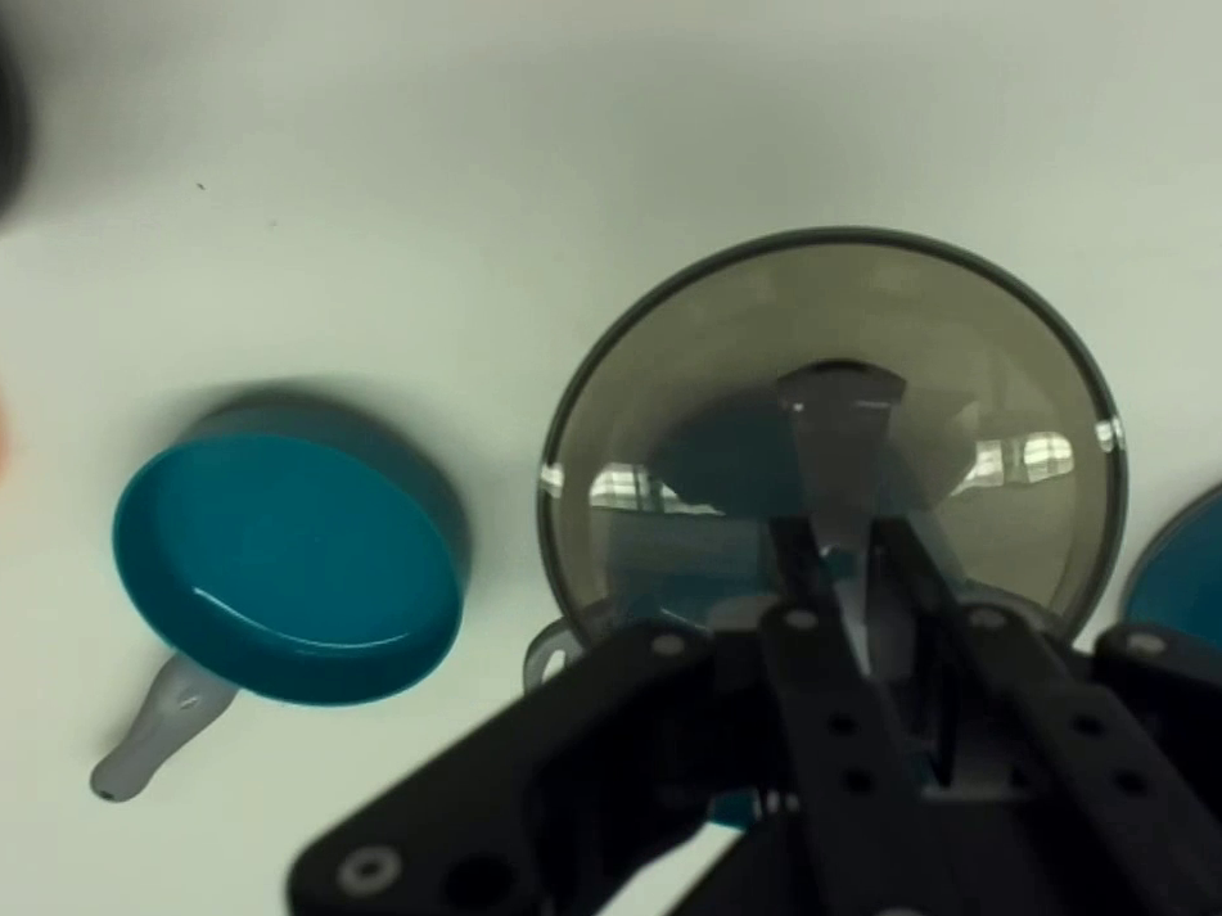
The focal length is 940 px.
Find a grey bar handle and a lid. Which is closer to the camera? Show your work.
Grey bar handle: pixel (188, 695), depth ≈ 34.5 cm
Lid: pixel (839, 383), depth ≈ 16.8 cm
Comparison: 16.8 < 34.5
Closer to the camera: lid
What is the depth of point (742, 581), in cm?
18.8
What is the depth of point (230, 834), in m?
0.417
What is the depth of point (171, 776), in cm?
39.8
